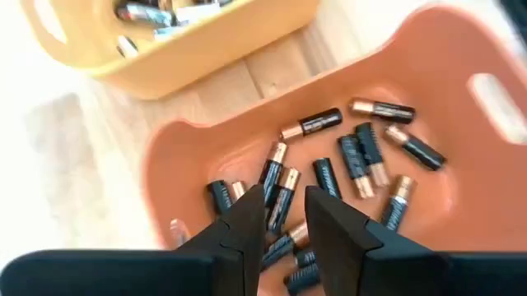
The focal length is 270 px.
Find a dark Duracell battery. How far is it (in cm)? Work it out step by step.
Position in the image: (414, 146)
Endpoints: (387, 127), (442, 166)
Size in the image = √((442 − 387)² + (166 − 127)²) = 67 px
True size ≈ 4.8 cm
Distance from the camera = focal length × true size ÷ size in the image = 270 × 4.8 ÷ 67 = 19.3 cm
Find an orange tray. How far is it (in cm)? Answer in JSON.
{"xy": [465, 216], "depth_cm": 18.5}
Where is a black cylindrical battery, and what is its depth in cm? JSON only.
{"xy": [218, 189], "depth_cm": 19.2}
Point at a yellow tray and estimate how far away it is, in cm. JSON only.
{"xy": [174, 61], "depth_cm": 16.5}
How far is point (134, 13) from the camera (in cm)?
21.6
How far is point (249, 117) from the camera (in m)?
0.174
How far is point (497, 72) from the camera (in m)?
0.148
